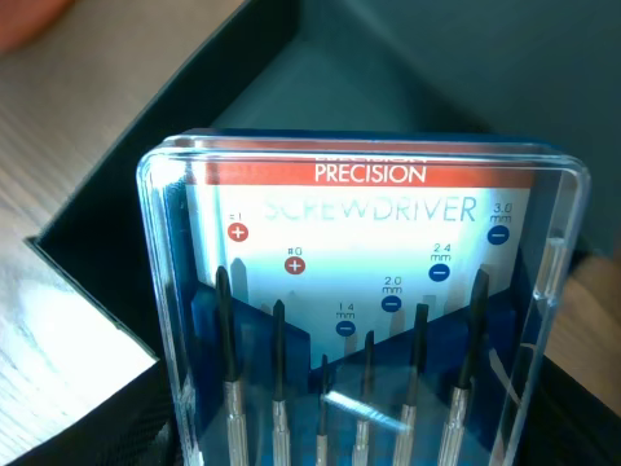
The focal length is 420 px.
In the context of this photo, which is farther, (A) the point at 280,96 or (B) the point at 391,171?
(A) the point at 280,96

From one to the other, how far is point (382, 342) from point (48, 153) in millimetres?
268

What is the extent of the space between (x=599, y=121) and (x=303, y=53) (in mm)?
172

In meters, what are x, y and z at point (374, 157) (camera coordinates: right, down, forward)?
(0.012, -0.014, 0.075)

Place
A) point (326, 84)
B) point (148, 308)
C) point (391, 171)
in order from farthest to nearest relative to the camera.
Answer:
point (326, 84)
point (148, 308)
point (391, 171)

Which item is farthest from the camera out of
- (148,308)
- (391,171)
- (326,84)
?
(326,84)

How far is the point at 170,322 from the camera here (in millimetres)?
78

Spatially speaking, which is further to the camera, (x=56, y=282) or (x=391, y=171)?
(x=56, y=282)

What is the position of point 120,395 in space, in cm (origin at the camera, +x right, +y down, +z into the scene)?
(-3.2, 2.7, 7.1)

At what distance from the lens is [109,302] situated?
201 mm

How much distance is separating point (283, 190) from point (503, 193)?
4.0 centimetres

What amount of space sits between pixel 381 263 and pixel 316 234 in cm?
1.4

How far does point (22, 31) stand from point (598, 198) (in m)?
0.34

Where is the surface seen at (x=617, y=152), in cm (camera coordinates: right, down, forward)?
(16.2, -4.3, 21.5)

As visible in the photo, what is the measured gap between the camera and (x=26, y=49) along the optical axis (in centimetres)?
26.3

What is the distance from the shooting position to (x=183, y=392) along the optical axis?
0.266 feet

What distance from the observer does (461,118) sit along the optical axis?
0.19 metres

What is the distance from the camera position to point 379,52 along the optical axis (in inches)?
7.83

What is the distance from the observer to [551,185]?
7.4 cm

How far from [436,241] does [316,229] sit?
0.90 inches

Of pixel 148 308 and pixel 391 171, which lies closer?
pixel 391 171

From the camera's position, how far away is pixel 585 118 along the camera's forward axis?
8.39 inches

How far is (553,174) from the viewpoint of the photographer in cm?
7.4
